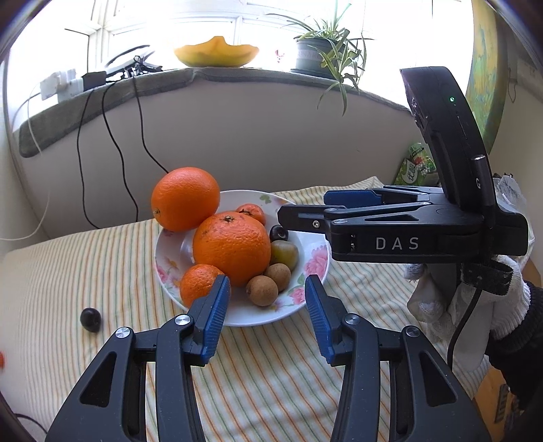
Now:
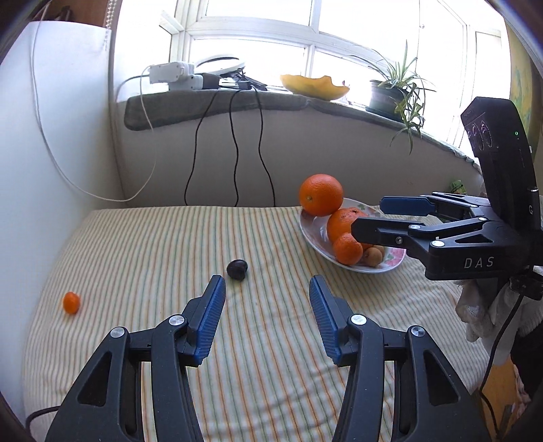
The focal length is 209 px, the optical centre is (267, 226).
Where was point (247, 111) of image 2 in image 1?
[125, 104]
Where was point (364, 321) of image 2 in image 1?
on the gripper
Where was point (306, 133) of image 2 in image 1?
[201, 111]
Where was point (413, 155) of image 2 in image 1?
[356, 118]
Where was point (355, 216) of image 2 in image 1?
[226, 228]
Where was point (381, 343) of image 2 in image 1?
on the gripper
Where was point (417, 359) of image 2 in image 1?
on the gripper
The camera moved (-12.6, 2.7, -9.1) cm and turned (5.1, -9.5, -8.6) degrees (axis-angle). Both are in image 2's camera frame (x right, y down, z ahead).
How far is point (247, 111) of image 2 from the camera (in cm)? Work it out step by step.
In image 1: (125, 104)
Lens distortion: too large to triangulate
Depth ~ 39.6 cm
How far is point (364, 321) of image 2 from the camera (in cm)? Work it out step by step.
In image 1: it moves with the camera, so can't triangulate
Depth ~ 6.8 cm
